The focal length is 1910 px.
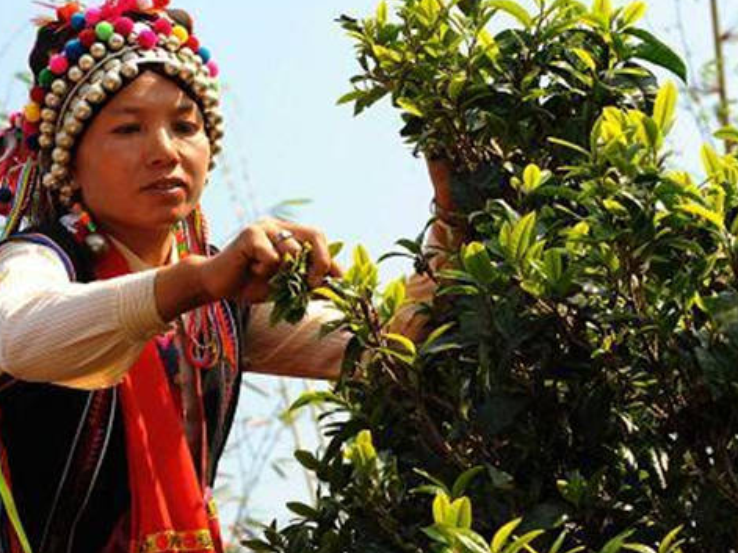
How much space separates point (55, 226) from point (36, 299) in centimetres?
37

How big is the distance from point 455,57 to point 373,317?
0.49 metres

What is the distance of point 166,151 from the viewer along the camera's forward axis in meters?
3.31

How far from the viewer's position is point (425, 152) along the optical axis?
9.71 ft

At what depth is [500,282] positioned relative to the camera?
8.28 feet

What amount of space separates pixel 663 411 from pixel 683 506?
0.14m

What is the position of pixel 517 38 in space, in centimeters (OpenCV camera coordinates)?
(22, -36, 288)

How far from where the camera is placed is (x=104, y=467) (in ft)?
10.6

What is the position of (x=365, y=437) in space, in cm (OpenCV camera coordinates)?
(0, 21, 254)

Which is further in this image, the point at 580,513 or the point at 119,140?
the point at 119,140

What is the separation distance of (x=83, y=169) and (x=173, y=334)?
1.11 ft

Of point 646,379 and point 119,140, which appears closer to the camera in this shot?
point 646,379

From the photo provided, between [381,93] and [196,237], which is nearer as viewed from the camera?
[381,93]

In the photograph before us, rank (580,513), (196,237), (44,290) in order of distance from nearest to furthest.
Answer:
(580,513)
(44,290)
(196,237)

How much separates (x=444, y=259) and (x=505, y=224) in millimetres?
430

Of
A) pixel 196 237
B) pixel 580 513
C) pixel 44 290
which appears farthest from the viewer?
pixel 196 237

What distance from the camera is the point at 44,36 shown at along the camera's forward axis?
3.58 m

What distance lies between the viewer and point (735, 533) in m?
2.43

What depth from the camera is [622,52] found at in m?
2.88

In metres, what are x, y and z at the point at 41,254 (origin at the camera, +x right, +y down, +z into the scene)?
(-0.54, -0.04, 3.15)

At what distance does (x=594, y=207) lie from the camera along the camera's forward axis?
97.0 inches

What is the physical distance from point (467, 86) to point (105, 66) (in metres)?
0.83

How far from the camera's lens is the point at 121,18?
349cm
